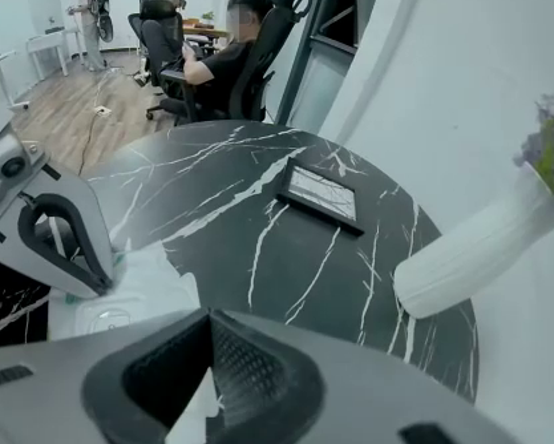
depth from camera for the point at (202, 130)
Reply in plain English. The point at (202, 130) sits 14.4 inches from the camera.
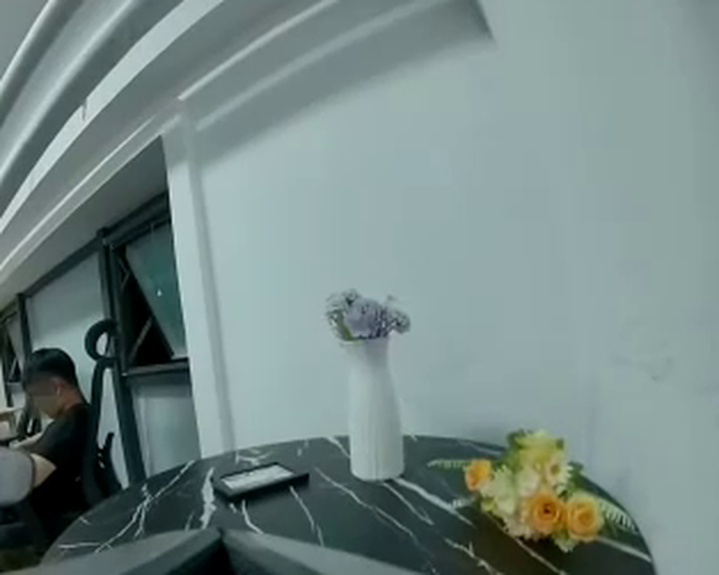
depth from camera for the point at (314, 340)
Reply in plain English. The point at (314, 340) sits 35.8 inches from the camera.
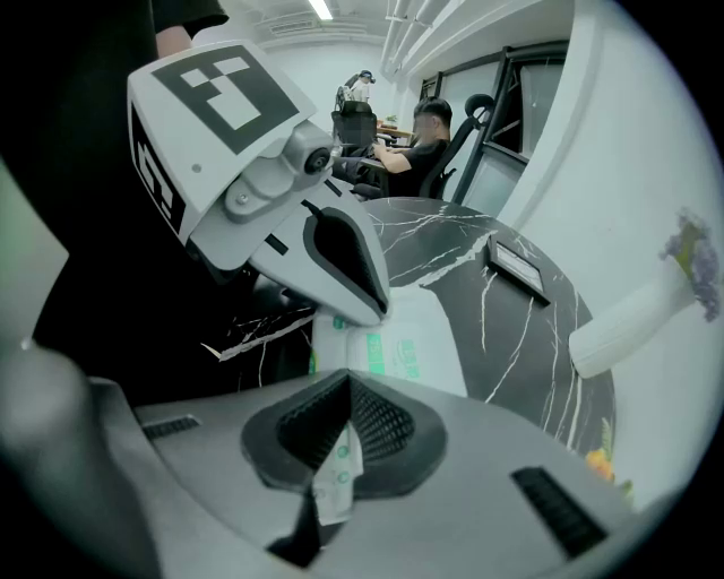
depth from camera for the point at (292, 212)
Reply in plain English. The point at (292, 212) sits 4.3 inches from the camera.
